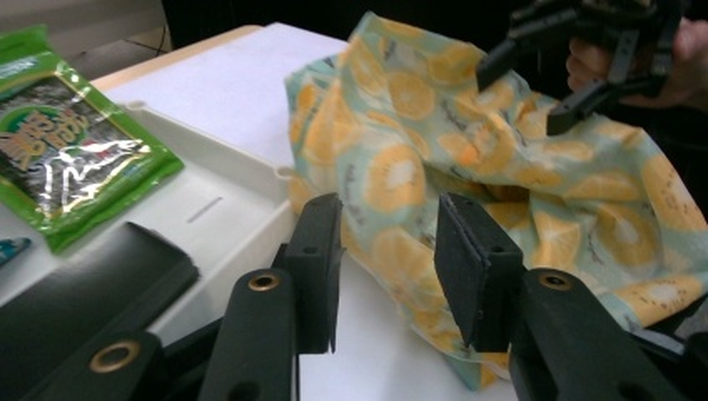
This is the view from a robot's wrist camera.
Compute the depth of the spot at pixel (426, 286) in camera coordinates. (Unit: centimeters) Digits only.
18.2
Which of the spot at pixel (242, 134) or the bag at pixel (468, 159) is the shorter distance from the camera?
bag at pixel (468, 159)
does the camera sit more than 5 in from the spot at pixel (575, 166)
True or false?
True.
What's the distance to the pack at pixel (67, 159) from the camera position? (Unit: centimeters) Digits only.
26.0
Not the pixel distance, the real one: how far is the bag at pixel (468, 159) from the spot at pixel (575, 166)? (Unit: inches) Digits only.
2.8
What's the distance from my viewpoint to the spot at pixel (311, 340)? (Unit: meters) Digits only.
0.074
